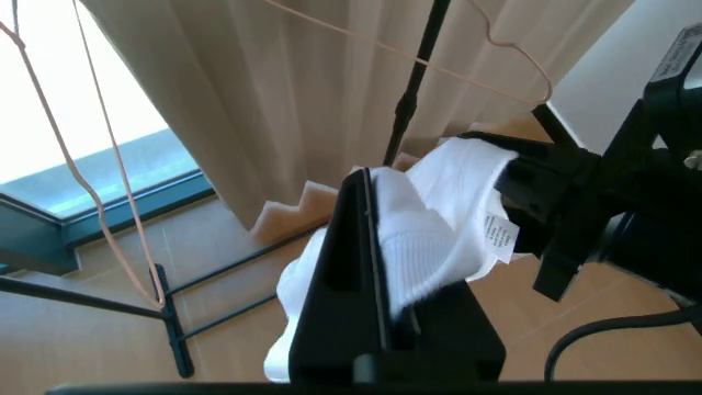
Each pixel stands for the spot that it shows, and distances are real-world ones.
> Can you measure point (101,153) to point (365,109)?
Roughly 32.8 inches.
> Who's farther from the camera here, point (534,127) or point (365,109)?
Point (534,127) is the more distant one.
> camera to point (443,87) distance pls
Roughly 44.0 inches from the viewpoint.
